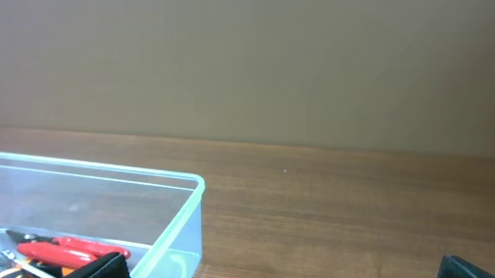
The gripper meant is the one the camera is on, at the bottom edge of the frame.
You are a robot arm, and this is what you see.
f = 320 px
1. how far forward must the claw go to be level with the red handle @ x=57, y=255
Answer in centimetres. Answer in JSON.
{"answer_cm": 16.5}
2. Is the target, the red handle @ x=57, y=255, left or right of where the fingers are? Answer in JSON.
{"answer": "left"}
